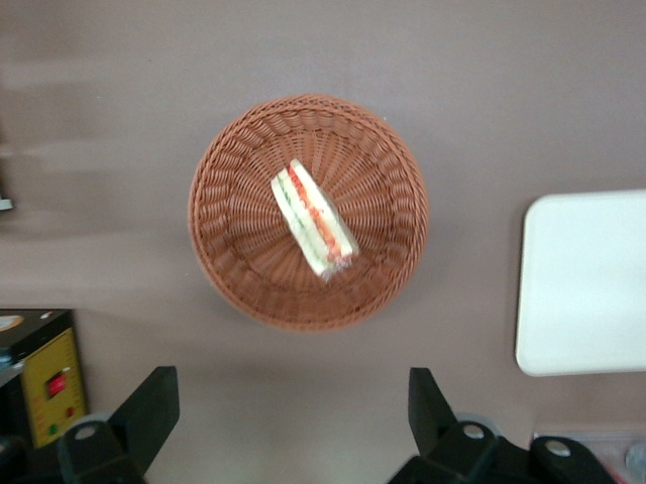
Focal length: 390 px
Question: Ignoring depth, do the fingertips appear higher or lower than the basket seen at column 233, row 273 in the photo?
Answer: lower

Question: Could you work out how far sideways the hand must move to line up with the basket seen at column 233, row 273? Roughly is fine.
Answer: 11 cm to the left

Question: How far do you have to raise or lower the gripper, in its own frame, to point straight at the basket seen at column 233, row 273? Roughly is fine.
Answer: 4 cm down

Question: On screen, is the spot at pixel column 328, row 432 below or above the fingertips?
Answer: below

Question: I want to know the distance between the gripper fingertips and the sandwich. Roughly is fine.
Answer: 29 cm

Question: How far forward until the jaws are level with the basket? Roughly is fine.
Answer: 36 cm

